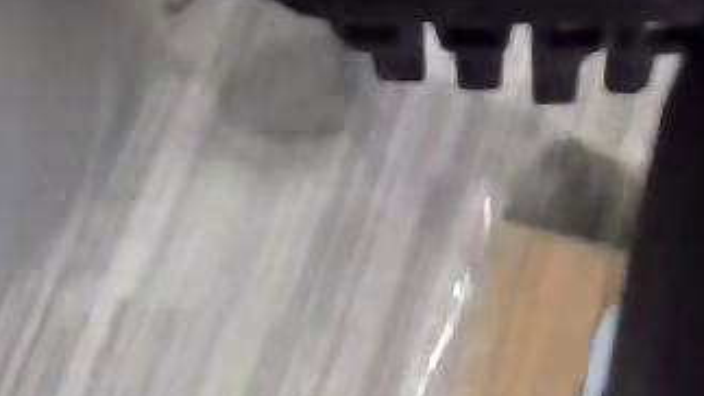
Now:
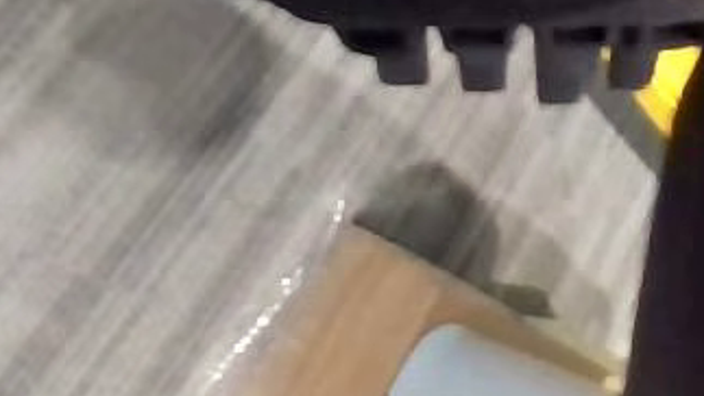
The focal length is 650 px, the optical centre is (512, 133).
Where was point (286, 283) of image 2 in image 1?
[459, 289]
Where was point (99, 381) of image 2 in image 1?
out of view
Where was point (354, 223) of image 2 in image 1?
[504, 216]
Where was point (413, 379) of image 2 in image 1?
[607, 356]
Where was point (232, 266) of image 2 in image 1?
[404, 286]
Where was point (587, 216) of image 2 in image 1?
out of view
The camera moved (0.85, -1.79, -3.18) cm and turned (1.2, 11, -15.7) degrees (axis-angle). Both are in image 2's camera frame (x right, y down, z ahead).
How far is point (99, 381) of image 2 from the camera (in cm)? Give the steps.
Same point in image 1: out of view, so can't triangulate
Depth: about 64.9 cm
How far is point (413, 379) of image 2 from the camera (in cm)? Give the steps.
Same point in image 1: (607, 356)
Lens distortion: small
Corrected for the turn = (607, 356) rotated by (-1.2, -11, 15.7) degrees = (417, 372)
Shift in y = 372 - 379 = -7 px, too small to triangulate
Depth: about 55.8 cm
